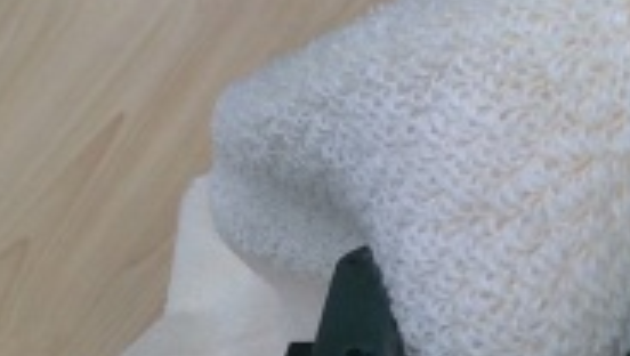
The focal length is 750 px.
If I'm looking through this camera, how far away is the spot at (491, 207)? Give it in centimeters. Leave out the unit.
8.6
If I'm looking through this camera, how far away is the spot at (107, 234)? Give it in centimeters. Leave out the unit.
34.3
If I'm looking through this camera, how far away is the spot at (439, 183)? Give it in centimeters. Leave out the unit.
9.0
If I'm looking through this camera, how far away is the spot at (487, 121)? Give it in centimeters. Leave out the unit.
8.9
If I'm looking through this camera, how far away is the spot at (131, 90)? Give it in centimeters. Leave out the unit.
37.1
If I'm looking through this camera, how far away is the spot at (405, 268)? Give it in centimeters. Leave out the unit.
9.0
